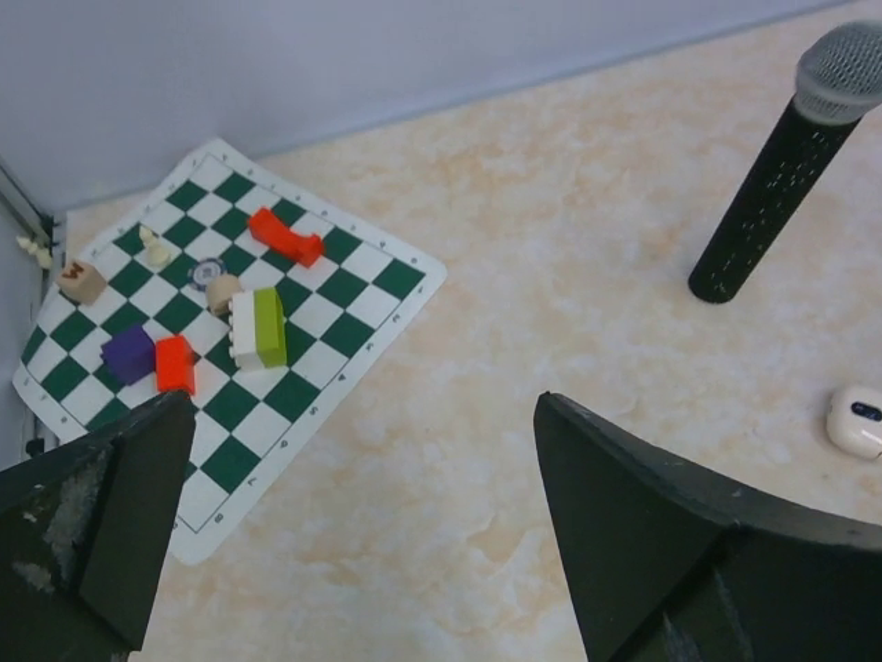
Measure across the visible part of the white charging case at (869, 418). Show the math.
Physical span ≈ 4.9 cm
Edges: (859, 455), (878, 390)
Apparent span = √((878 − 859)² + (455 − 390)²) = 68 px
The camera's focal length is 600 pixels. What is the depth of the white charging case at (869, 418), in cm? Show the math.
Distance = focal length × physical span ÷ apparent span = 600 × 4.9 ÷ 68 = 43.2 cm
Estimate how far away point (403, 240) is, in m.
0.582
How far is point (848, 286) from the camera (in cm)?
49.6
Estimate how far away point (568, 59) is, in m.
0.691
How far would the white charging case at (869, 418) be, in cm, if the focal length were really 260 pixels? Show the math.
Distance = focal length × physical span ÷ apparent span = 260 × 4.9 ÷ 68 = 18.7 cm
